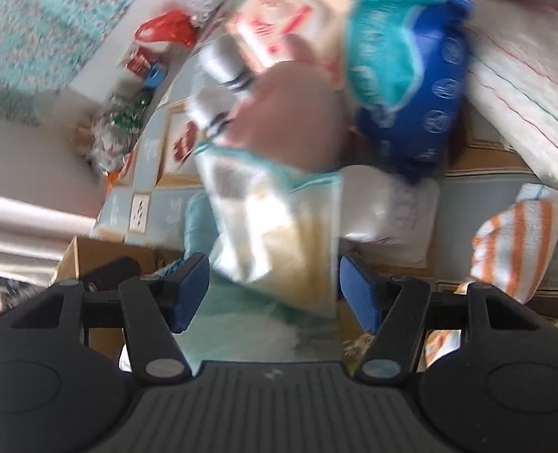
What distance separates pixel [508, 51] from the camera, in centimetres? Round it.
17

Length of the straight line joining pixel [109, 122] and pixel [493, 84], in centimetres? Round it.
181

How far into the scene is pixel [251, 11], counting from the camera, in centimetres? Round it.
33

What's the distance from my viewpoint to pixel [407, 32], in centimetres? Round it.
17

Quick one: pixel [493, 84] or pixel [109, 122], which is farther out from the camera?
pixel [109, 122]

